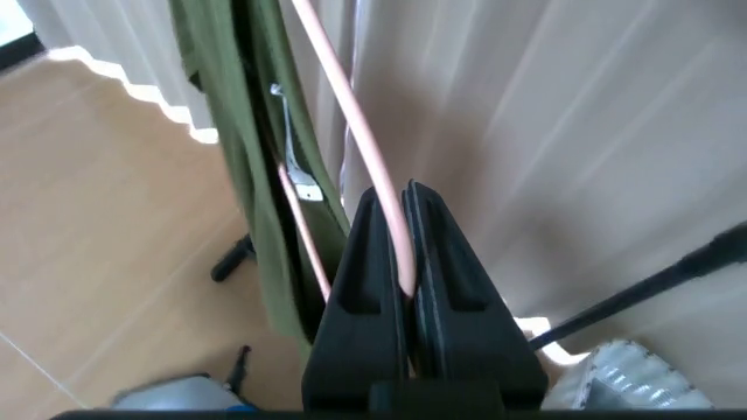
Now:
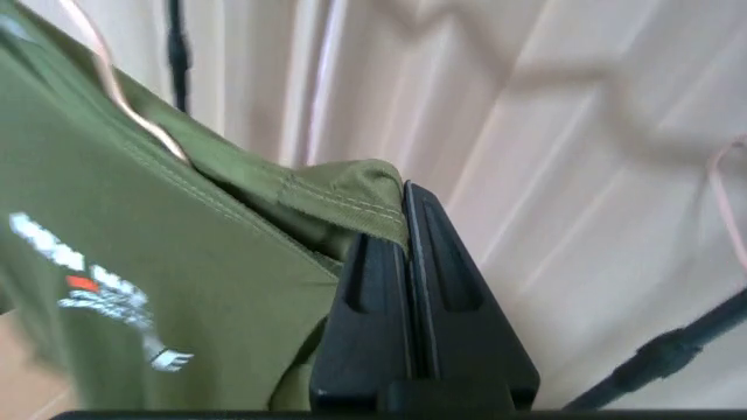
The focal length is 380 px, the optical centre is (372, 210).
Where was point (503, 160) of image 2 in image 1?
[571, 41]
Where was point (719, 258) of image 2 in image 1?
out of view
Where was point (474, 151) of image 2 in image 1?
[537, 32]
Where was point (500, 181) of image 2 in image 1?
[565, 66]
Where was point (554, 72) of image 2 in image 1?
out of view
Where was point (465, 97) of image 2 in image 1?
out of view
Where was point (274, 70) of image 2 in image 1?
out of view
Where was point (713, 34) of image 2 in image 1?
out of view
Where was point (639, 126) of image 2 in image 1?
out of view
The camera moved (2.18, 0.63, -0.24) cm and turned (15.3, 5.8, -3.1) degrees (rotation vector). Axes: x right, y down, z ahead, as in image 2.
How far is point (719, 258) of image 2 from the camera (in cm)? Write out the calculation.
Same point in image 1: out of view, so can't triangulate
Depth by eye: about 48.1 cm
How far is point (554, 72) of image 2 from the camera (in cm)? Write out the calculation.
Same point in image 1: out of view, so can't triangulate
Depth by eye: about 47.2 cm
